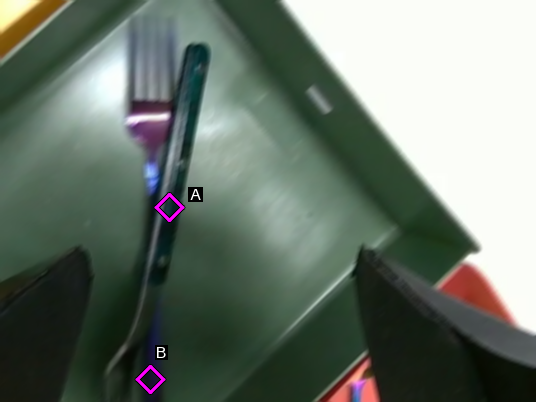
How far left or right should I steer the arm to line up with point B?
left: 4.0 centimetres
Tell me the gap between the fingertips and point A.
9.1 centimetres
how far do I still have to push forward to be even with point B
0.6 centimetres
